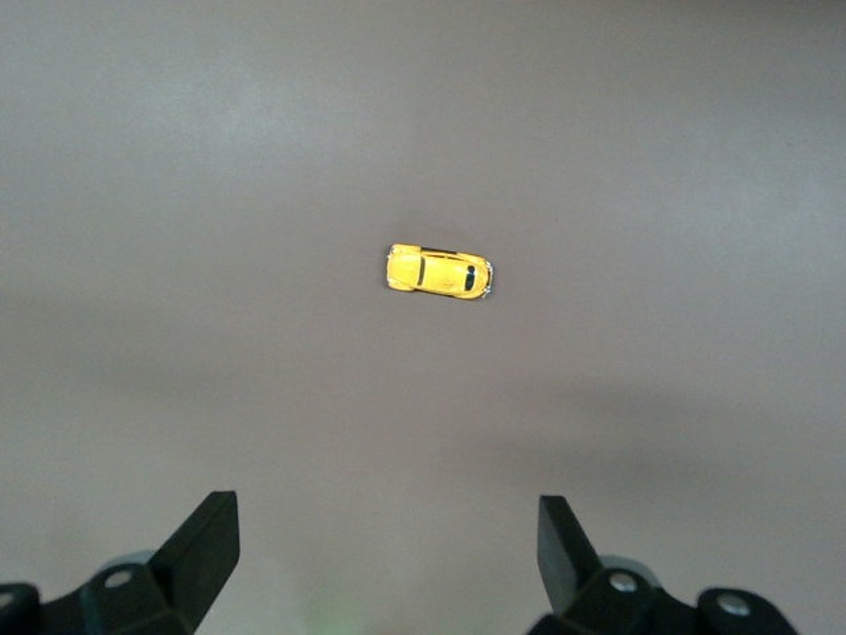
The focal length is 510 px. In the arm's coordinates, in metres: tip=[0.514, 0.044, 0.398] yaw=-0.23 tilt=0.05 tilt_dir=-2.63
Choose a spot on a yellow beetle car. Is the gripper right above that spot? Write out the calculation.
Yellow beetle car: at (454, 274)
Spot straight below the gripper: (427, 318)
Error right in the picture: about 0.029 m
Error up in the picture: about 0.050 m
Picture right, in the arm's axes = (cos(yaw), sin(yaw)) = (cos(-0.23), sin(-0.23)) = (0.974, -0.228)
Picture up, in the arm's axes = (-sin(yaw), cos(yaw)) = (0.228, 0.974)
Move = error right * picture right + error up * picture up = 0.029 * (0.974, -0.228) + 0.050 * (0.228, 0.974) = (0.040, 0.042) m
Goal = tip + move = (0.514, 0.044) + (0.040, 0.042) = (0.554, 0.086) m
Length of the move = sqrt(0.040^2 + 0.042^2) = 0.058 m
Lined up (within 0.02 m)? 0.058 >= 0.02, so no
